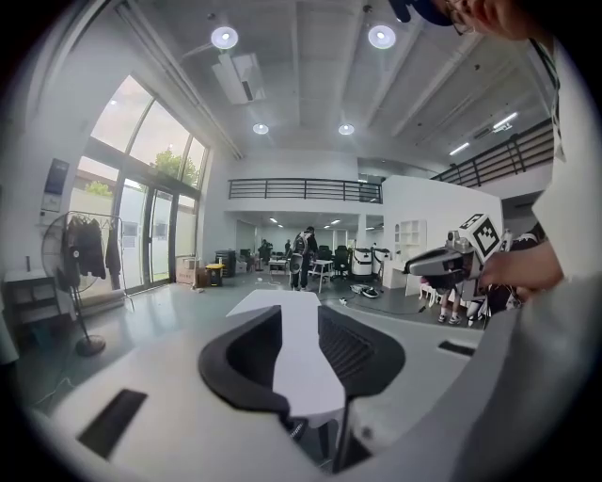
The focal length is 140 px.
Operator: the hall at column 303, row 253 vs the spot at pixel column 231, row 200, which is further away
Answer in a sentence.
Robot: The spot at pixel column 231, row 200 sits farther back.
Operator: I'd like the distance from the camera to the spot at pixel column 326, row 111. Answer in a sentence.
Robot: It's 13.1 feet away.
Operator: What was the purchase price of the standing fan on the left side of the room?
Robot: The purchase price of the fan cannot be determined from the photo.
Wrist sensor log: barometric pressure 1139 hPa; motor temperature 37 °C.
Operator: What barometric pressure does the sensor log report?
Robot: 1139 hPa.
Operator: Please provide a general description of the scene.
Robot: The photo shows a bright, high-ceilinged indoor space with tall windows on the left and a railed upper level. Several people are present, including one at the right edge whose hand is near a device bearing a black-and-white square marker. A standing fan and a rack of hanging garments are on the left, and a white surface with dark, curved parts occupies the foreground.
Operator: Tell me the depth offset from the spot at pixel column 396, row 192 to the spot at pixel column 321, row 217. Tell me briefly.
Robot: Around 5.4 feet deeper.
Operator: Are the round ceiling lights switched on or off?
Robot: They are switched on.
